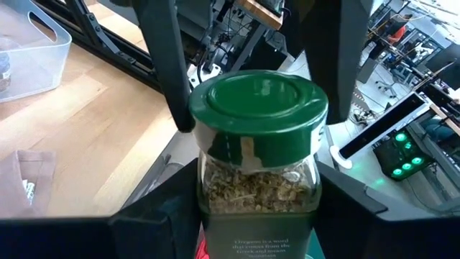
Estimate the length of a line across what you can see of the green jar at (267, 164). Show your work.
Physical size ≈ 4.0 cm
Edge pixels: (198, 164), (314, 164)
Size in pixels = 314 − 198 = 116 px
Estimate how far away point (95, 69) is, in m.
0.438
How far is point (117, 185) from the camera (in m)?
0.312
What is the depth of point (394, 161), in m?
3.197
